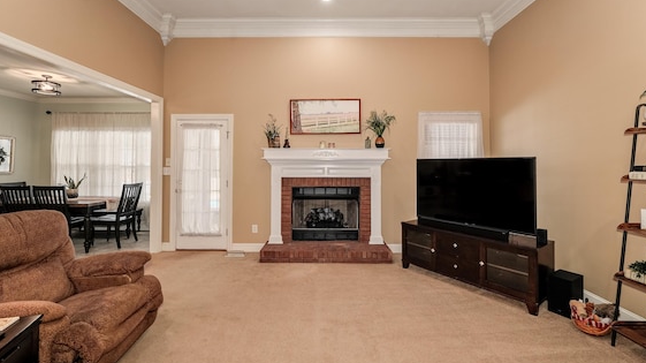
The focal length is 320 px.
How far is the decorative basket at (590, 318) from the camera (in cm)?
247.5
